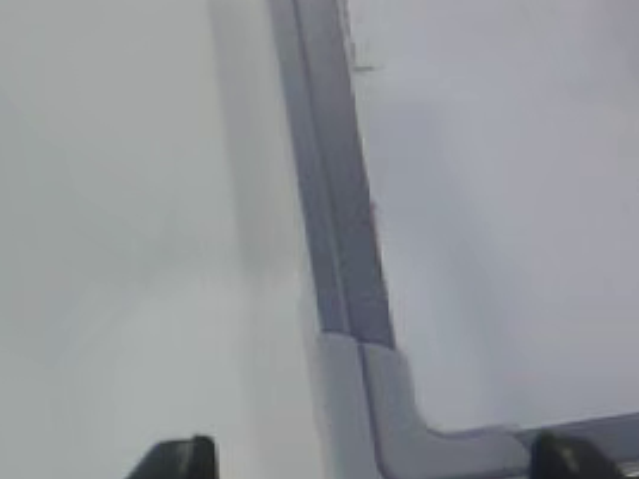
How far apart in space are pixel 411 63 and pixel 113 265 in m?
0.09

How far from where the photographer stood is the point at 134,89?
11.57 inches

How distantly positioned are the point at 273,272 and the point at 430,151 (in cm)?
4.8

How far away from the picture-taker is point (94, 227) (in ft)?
0.93

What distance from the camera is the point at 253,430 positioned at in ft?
0.88

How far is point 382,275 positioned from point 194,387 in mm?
51

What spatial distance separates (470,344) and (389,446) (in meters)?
0.03

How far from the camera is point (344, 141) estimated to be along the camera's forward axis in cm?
28.4

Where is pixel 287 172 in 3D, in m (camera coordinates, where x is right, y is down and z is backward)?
(-0.008, -0.016, -0.286)

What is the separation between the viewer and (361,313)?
27.1 cm

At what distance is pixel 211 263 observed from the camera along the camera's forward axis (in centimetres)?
28.1

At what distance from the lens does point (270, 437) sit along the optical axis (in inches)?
10.58

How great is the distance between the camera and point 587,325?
0.27m

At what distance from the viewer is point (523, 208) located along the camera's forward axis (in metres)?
0.28

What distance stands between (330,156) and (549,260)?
0.190ft

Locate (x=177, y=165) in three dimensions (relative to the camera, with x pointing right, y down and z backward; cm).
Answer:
(-3.5, -1.8, -28.8)

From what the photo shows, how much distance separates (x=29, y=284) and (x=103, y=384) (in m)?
0.03

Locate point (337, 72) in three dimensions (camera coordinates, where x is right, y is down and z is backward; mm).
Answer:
(4, -41, -289)
